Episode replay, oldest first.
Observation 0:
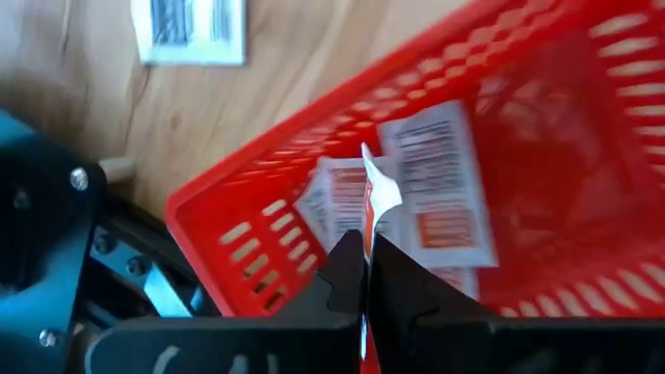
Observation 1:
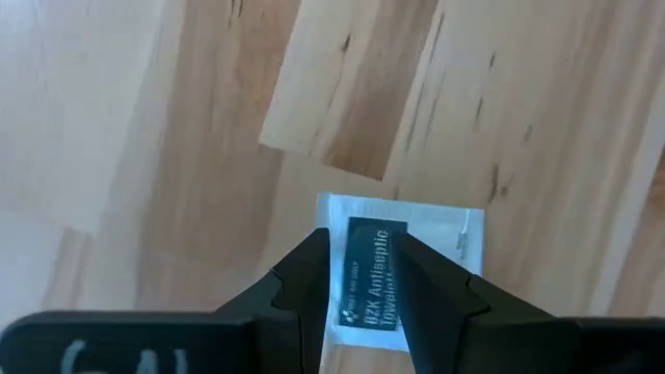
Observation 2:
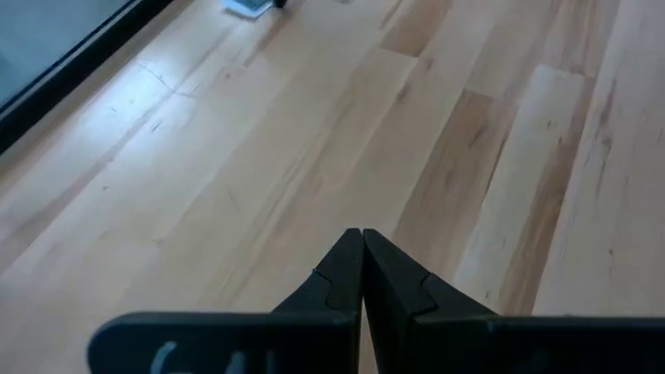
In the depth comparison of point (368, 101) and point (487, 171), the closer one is point (487, 171).
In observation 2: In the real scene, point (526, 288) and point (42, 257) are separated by 0.316 m, point to point.
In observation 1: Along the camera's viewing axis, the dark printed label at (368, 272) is 0.113 m out.
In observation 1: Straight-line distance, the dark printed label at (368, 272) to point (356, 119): 0.051 m.
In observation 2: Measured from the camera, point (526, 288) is 0.191 m away.
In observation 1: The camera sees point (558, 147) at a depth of 0.113 m.
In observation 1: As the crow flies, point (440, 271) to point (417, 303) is 0.011 m.
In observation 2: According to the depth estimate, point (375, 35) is 0.302 m from the camera.
